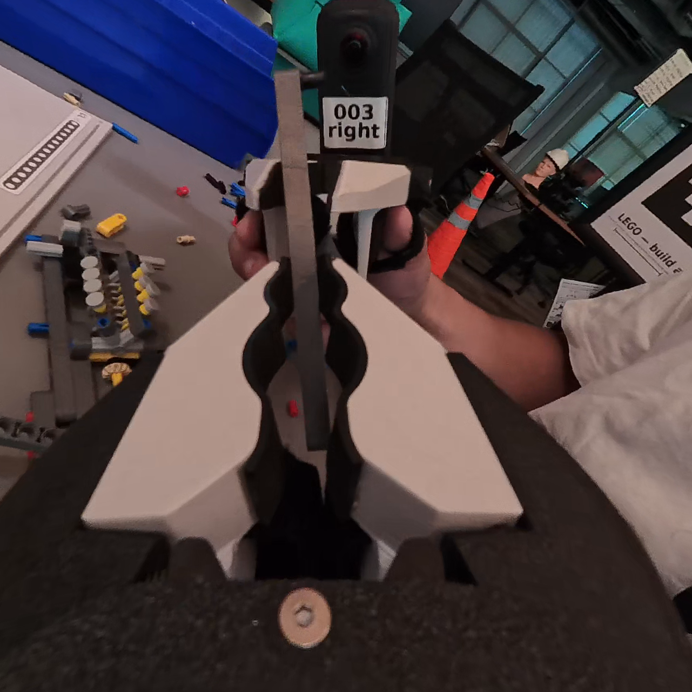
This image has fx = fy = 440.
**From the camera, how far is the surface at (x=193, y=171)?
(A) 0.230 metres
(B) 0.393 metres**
B

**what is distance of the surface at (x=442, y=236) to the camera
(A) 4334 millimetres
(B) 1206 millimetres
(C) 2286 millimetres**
C

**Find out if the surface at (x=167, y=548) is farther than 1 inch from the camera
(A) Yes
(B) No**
A

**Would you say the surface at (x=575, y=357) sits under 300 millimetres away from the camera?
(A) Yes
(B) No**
B

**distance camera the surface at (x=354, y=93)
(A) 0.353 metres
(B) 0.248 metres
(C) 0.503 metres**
B

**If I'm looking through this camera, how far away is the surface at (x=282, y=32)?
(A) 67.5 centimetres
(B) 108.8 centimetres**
B

